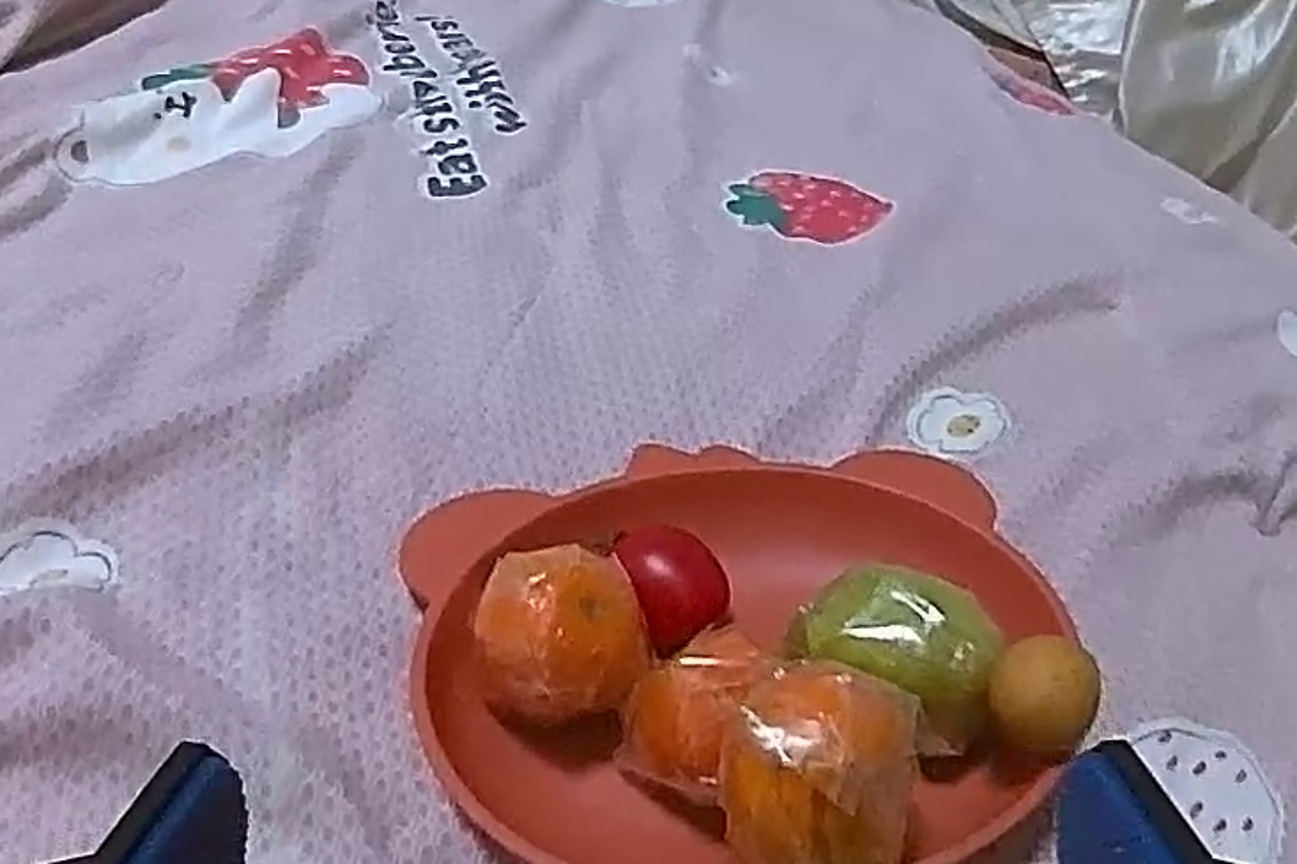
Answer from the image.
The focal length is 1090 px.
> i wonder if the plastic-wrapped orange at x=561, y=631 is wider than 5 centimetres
No
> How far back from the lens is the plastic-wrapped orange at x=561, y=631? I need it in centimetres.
It's roughly 23.3 centimetres from the lens.
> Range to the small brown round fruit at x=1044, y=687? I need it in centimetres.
Roughly 21.5 centimetres from the viewpoint.
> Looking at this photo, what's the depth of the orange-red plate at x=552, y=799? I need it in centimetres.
About 23.3 centimetres.
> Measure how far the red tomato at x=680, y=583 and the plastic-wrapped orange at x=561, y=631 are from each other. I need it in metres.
Close to 0.043 metres.
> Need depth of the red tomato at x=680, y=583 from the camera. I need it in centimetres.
Around 26.6 centimetres.
